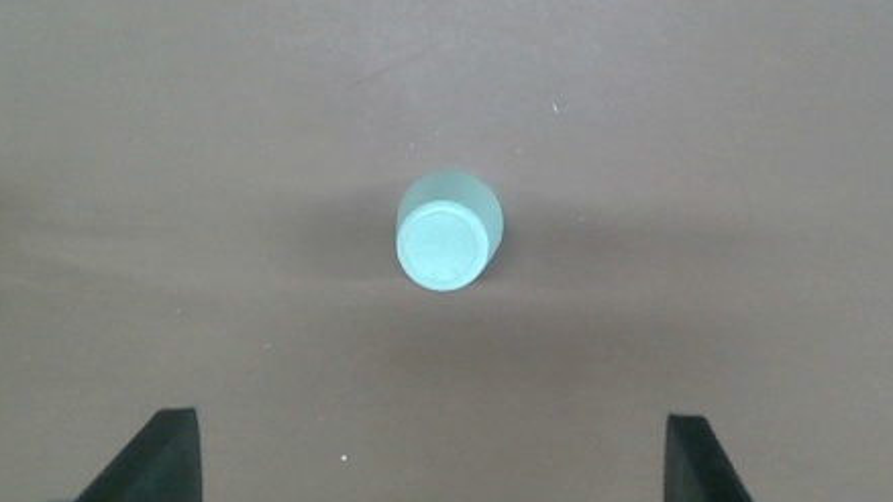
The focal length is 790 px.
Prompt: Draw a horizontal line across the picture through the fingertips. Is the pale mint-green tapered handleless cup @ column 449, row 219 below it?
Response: no

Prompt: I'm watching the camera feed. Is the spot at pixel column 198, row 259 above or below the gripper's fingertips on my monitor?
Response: above

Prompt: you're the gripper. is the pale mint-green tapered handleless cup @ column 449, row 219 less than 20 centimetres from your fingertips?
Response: no

